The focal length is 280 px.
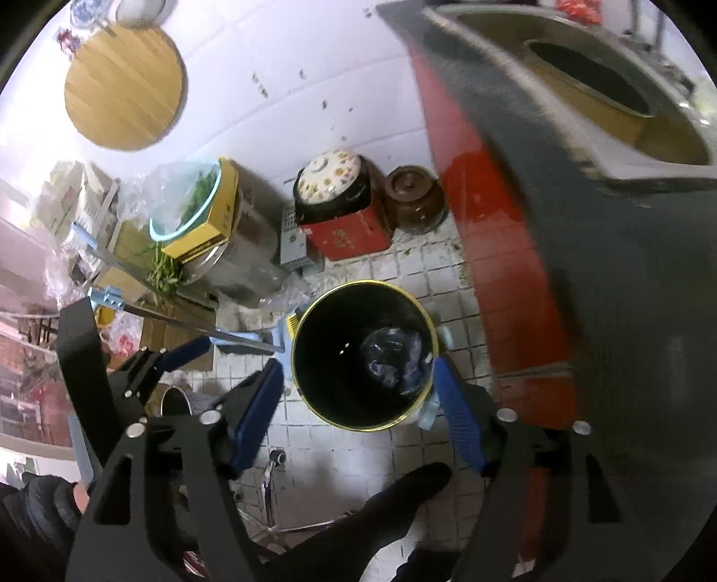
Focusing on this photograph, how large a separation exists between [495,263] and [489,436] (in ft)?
1.34

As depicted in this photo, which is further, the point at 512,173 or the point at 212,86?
the point at 212,86

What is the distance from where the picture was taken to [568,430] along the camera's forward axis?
0.06m

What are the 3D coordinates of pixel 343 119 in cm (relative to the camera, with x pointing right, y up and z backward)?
(-5.2, 55.0, -73.6)

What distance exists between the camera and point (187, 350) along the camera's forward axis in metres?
0.22

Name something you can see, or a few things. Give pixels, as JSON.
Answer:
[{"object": "dark counter", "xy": [606, 224]}]

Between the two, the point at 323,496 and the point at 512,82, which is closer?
the point at 512,82

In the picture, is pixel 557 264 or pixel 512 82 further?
pixel 512 82

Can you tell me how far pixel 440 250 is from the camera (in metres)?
0.94

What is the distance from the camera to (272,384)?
103mm

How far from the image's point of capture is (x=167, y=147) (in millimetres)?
675

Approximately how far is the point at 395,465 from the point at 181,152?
50.61 inches

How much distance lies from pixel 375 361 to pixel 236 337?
392mm

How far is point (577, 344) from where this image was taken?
0.11m

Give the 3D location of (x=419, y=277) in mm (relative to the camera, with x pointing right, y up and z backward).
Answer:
(204, 62, -942)

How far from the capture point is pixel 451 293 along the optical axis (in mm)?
885

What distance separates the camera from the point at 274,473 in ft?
2.88

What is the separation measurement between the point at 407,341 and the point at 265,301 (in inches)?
24.50
